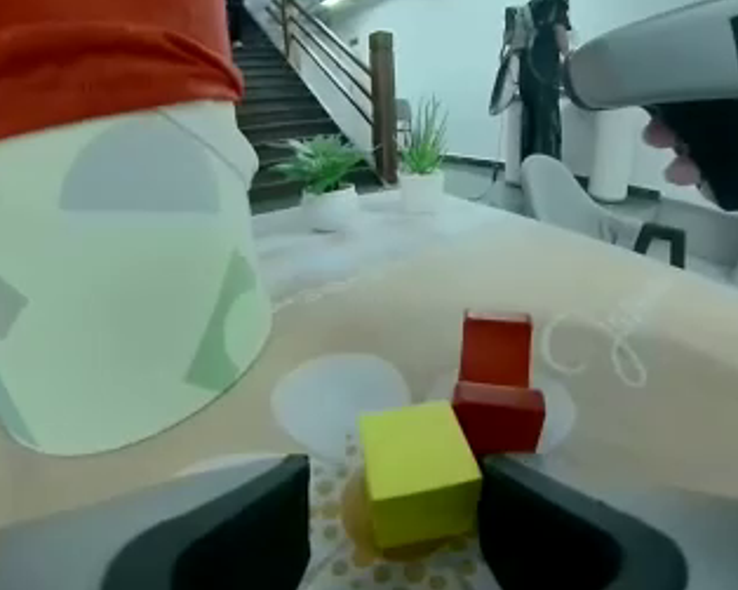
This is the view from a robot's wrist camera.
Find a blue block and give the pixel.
I can't tell, because I don't see any blue block.
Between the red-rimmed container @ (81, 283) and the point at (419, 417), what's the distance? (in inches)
Estimated: 4.8 inches.
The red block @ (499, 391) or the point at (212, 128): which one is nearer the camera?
the red block @ (499, 391)
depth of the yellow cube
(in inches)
Somewhere near 3.4 inches.
